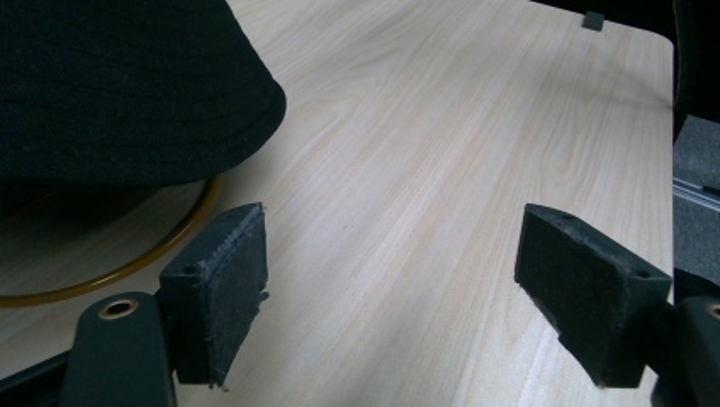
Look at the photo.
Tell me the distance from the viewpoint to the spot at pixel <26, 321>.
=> roughly 166 mm
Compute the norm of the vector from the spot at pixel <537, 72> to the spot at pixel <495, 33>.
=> roughly 81 mm
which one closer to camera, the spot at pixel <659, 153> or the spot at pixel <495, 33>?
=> the spot at pixel <659, 153>
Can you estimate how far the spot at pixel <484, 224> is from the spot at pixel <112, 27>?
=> roughly 195 mm
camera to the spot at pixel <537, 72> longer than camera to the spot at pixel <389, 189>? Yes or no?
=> yes
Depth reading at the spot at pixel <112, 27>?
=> roughly 96 mm
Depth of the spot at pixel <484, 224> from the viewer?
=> roughly 219 mm
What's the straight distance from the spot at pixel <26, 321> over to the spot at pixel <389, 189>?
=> roughly 193 mm
